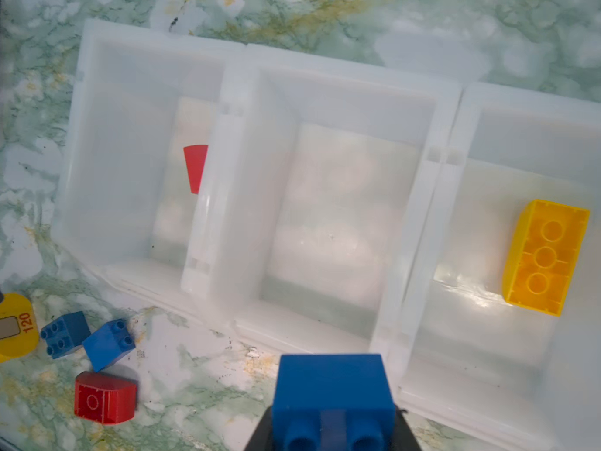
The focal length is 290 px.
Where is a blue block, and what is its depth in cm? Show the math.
Pixel: (107, 345)
Edges: (98, 329), (118, 359)
Size in the image = √((118 − 98)² + (359 − 329)²) = 36 px
Real size ≈ 3.4 cm
Distance from the camera = focal length × real size ÷ size in the image = 290 × 3.4 ÷ 36 = 27.4 cm
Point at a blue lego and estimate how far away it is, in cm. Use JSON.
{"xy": [334, 411], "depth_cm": 7.4}
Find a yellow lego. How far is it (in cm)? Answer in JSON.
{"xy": [549, 233], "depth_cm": 18.3}
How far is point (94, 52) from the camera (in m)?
0.196
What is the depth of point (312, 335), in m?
0.216
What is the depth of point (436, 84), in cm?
14.4
